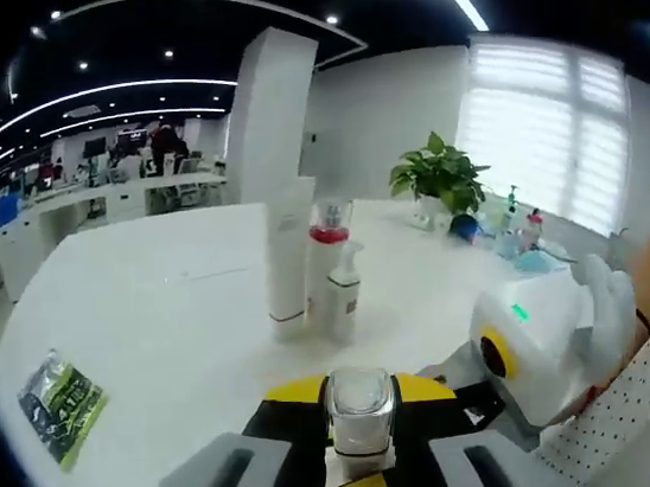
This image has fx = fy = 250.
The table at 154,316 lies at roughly 0.28 metres from the camera.
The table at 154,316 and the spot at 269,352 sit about 0.18 metres from each other.
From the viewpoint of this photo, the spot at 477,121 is 1.78 metres away.
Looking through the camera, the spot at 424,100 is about 2.10 metres away.
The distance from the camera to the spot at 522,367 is 0.07 metres.
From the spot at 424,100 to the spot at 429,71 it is 0.36 metres.
